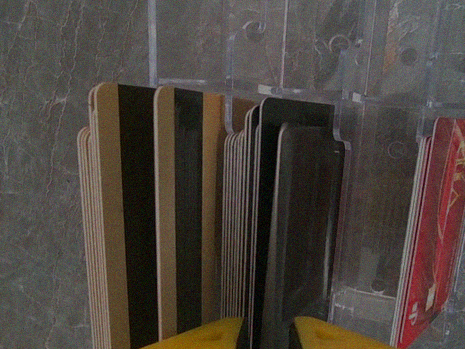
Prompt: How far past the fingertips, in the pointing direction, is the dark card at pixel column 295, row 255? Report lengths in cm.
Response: 1.3 cm more.

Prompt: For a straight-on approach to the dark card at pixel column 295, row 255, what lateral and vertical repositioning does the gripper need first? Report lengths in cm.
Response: Just 0.7 cm right and 1.6 cm up.

